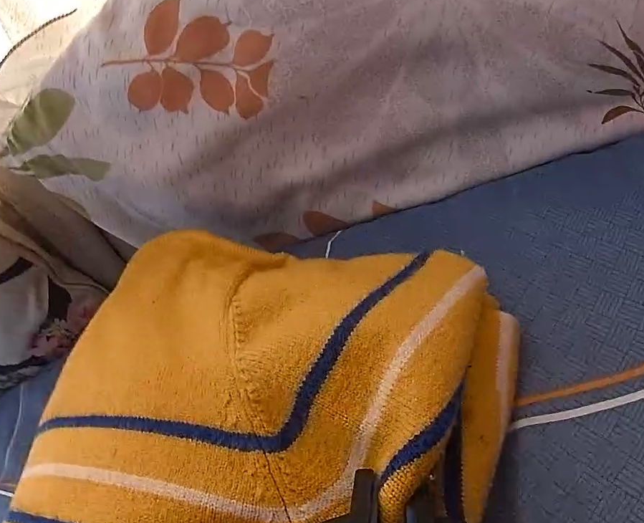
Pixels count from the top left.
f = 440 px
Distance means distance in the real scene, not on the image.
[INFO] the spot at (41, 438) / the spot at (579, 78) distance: 29 cm.
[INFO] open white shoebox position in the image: Not in the image.
